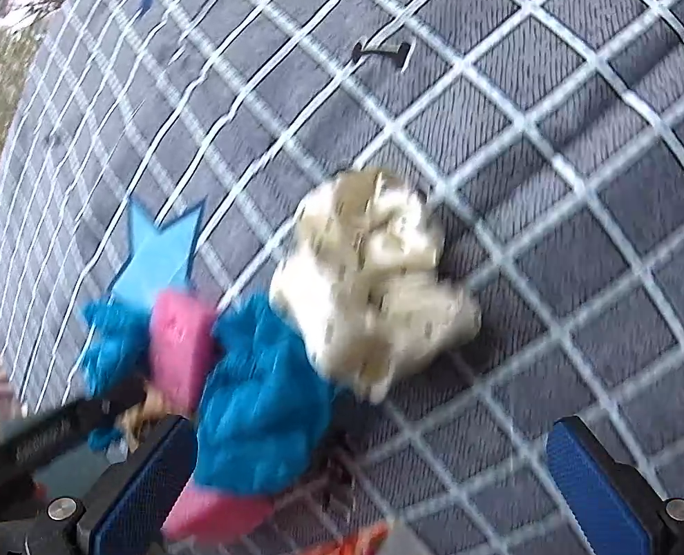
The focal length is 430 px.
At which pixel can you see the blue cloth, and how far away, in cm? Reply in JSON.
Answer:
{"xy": [263, 411], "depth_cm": 16.1}

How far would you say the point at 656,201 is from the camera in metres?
0.129

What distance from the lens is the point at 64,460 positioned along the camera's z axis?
0.317m

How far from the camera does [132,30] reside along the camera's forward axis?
263 millimetres

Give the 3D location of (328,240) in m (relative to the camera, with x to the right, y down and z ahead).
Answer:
(-0.005, -0.013, 0.154)

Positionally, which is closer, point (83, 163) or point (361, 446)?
point (361, 446)

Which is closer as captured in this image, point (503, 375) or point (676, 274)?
point (676, 274)

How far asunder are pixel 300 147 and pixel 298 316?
0.098m

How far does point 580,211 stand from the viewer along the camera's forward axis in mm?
145

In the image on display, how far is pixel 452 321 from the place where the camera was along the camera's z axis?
0.146 metres

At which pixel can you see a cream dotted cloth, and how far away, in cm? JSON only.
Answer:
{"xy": [381, 287], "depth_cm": 15.8}

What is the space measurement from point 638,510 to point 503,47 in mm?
169

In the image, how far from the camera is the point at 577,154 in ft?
0.468

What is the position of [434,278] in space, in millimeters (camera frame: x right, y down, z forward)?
(35, 0, 158)

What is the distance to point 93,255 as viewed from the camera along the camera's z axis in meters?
0.307

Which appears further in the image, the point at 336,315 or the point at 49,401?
the point at 49,401

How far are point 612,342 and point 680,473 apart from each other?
0.244 ft

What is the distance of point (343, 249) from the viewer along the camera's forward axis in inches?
6.14

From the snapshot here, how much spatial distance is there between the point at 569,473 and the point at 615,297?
0.085m
